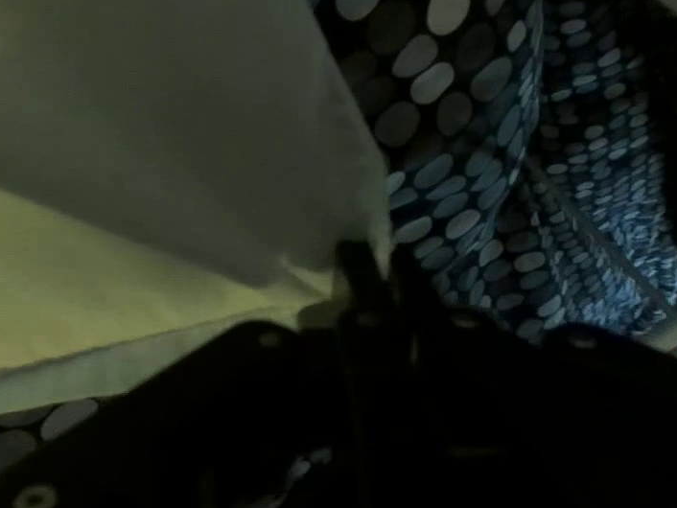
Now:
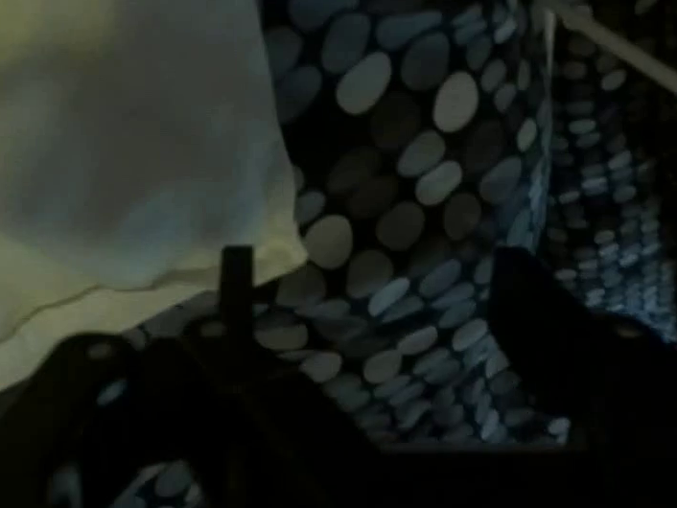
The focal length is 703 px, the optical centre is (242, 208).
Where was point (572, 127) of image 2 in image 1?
[564, 27]
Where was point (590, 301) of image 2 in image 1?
[579, 193]
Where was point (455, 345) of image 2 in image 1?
[449, 234]
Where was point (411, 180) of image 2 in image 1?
[406, 81]
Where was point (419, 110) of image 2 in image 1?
[413, 16]
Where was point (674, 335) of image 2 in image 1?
[662, 225]
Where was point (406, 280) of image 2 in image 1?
[401, 174]
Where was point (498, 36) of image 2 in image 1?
out of view
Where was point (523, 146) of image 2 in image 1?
[512, 46]
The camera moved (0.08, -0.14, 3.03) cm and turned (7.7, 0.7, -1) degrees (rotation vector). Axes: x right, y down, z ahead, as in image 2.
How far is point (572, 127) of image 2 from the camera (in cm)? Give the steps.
Match in image 1: (564, 27)
Lens distortion: small
With the camera's turn undone = (564, 27) rotated by (-7.7, -0.7, 1) degrees = (548, 131)
Parallax in x = 548 − 572 = -24 px
Pixels from centre = 548 − 242 = 306 px
Depth = (focal length × move right − pixels from centre × move ahead) / parallax = (703 × 0.08 − 306 × 3.03) / (-24) = (56.24 − 927.18) / (-24) = -870.94 / (-24) = 36.3 cm
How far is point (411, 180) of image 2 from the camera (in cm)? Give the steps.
Match in image 1: (406, 81)
Lens distortion: small
With the camera's turn undone = (406, 81) rotated by (-7.7, -0.7, 1) degrees = (396, 180)
Parallax in x = 396 − 411 = -15 px
Pixels from centre = 396 − 242 = 154 px
Depth = (focal length × move right − pixels from centre × move ahead) / parallax = (703 × 0.08 − 154 × 3.03) / (-15) = (56.24 − 466.62) / (-15) = -410.38 / (-15) = 27.4 cm
